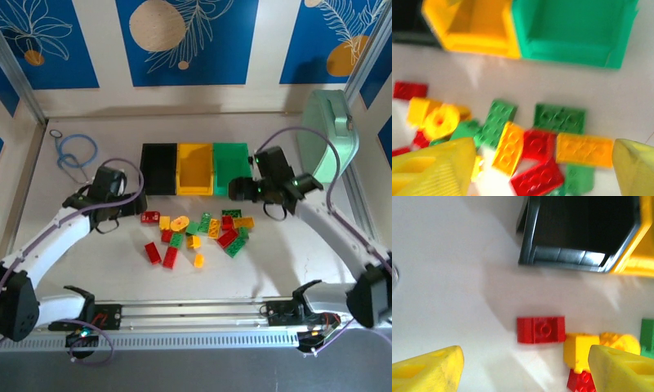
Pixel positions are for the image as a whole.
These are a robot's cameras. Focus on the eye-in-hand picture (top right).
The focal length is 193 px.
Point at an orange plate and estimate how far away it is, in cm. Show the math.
Location: (585, 149)
Opposite edges: (583, 165), (586, 135)
Apparent size = sqrt((586 - 583)^2 + (165 - 135)^2) = 30 px
Physical size ≈ 3.4 cm
Distance from the camera = focal length * physical size / apparent size = 193 * 3.4 / 30 = 21.9 cm
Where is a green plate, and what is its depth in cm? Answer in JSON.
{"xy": [560, 117], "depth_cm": 23.7}
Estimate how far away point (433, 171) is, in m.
0.062
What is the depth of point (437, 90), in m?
0.320
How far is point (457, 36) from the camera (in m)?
0.261
